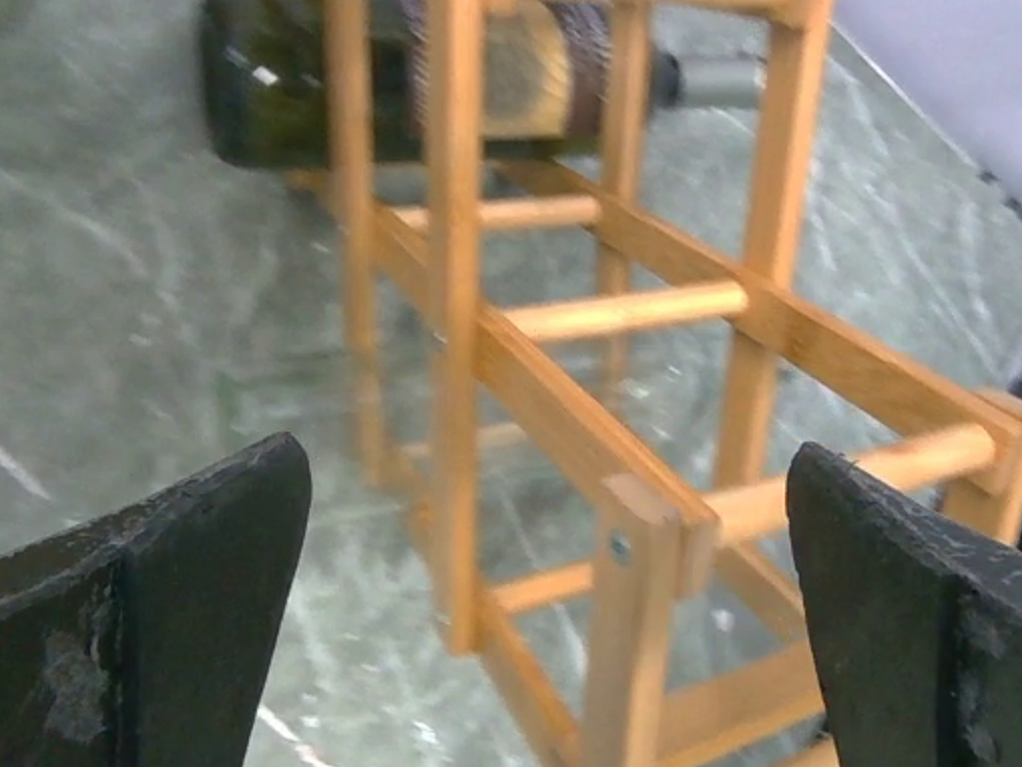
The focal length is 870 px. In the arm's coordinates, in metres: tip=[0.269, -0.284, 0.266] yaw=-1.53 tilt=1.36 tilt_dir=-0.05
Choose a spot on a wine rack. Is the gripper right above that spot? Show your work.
Wine rack: pixel (679, 537)
Spot straight below the gripper: (325, 637)
Offset right in the image ≈ 0.040 m
Offset up in the image ≈ -0.005 m (measured parallel to the ground, though from here the point appears above the landing spot)
Image right, in the arm's axes = (cos(yaw), sin(yaw)) = (cos(-1.53), sin(-1.53)) = (0.041, -0.999)
Image up, in the arm's axes = (-sin(yaw), cos(yaw)) = (0.999, 0.041)
Move = offset right * image right + offset up * image up = 0.040 * (0.041, -0.999) + (-0.005) * (0.999, 0.041) = (-0.003, -0.040) m
Goal = tip + move = (0.269, -0.284) + (-0.003, -0.040) = (0.266, -0.324) m
Distance to move = sqrt((-0.003)^2 + (-0.040)^2) = 0.040 m
Lined up (within 0.02 m)? 0.040 >= 0.02, so no
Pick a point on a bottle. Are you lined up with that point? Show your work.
Bottle: pixel (260, 21)
Spot straight below the gripper: (325, 637)
Offset right in the image ≈ -0.070 m
Offset up in the image ≈ 0.211 m
Image right, in the arm's axes = (cos(yaw), sin(yaw)) = (cos(-1.53), sin(-1.53)) = (0.041, -0.999)
Image up, in the arm's axes = (-sin(yaw), cos(yaw)) = (0.999, 0.041)
Move = offset right * image right + offset up * image up = -0.070 * (0.041, -0.999) + 0.211 * (0.999, 0.041) = (0.208, 0.079) m
Goal = tip + move = (0.269, -0.284) + (0.208, 0.079) = (0.477, -0.205) m
Distance to move = sqrt(0.208^2 + 0.079^2) = 0.222 m
Lined up (within 0.02 m)? 0.222 >= 0.02, so no
